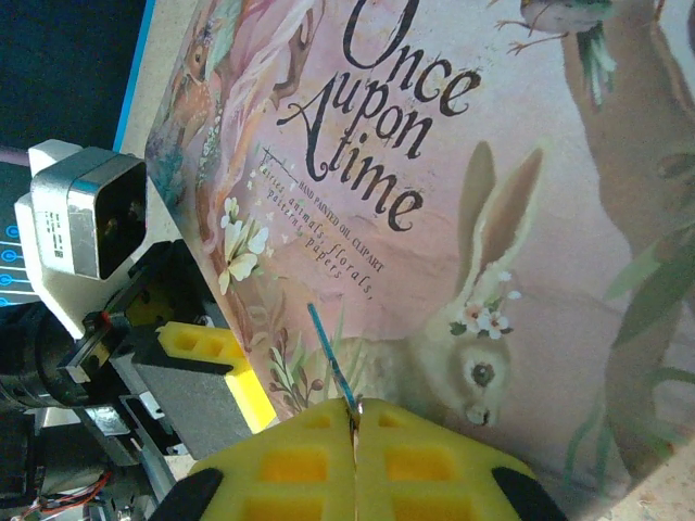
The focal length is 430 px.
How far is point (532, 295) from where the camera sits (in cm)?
7.7

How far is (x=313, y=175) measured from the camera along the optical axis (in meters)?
0.127

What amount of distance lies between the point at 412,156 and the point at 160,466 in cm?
38.1

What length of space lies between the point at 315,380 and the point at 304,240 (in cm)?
4.1

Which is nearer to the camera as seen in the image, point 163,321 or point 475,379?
point 475,379

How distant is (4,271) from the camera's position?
60.2 cm

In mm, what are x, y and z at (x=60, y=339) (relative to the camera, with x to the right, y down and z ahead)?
(-135, 35, 197)

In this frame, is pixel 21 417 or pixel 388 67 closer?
pixel 388 67

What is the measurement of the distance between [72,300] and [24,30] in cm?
55.0

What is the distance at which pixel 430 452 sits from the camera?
0.071 m

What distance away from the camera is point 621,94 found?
0.071m

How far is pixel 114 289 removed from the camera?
207mm

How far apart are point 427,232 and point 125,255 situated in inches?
5.77

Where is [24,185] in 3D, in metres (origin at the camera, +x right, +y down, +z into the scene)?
(-0.452, -0.111, 0.585)

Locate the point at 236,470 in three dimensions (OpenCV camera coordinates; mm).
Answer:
(-17, 31, 64)

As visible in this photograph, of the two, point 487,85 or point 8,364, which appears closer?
point 487,85

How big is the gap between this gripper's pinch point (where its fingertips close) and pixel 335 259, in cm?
4.3

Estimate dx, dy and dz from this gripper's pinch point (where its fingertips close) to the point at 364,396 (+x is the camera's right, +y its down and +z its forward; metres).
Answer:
(0.002, -0.003, 0.010)

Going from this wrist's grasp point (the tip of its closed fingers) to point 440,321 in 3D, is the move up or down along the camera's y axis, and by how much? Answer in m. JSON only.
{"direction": "up", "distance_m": 0.022}

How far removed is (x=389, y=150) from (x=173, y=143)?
14.3cm

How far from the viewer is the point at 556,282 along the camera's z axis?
0.245 feet

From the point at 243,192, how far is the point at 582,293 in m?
0.119

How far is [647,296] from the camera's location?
0.213 ft

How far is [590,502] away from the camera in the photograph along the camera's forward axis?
0.068m

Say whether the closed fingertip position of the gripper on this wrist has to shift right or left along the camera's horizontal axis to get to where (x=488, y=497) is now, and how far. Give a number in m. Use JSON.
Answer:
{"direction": "right", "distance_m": 0.017}

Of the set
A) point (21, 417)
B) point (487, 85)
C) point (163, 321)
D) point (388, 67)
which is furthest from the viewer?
point (21, 417)

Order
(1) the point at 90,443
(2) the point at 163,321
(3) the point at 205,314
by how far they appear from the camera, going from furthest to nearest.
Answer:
(1) the point at 90,443 → (3) the point at 205,314 → (2) the point at 163,321
